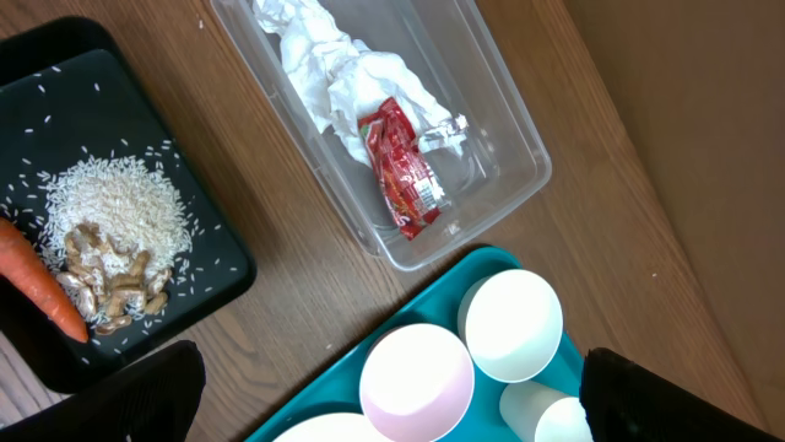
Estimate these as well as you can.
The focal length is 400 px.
Would pushing the red wrapper at (x=410, y=186) toward the carrot at (x=22, y=269) send it rightward in this image? Return JSON.
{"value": "no"}
To put the black tray at (x=102, y=114) dead centre, is aiming the camera a bit more to the right the correct fix? Return JSON.
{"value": "no"}
In normalised coordinates running from -1 at the right edge to +1 at the left edge, is the carrot at (x=22, y=269)'s horizontal coordinate negative or positive? Return JSON.
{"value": "positive"}
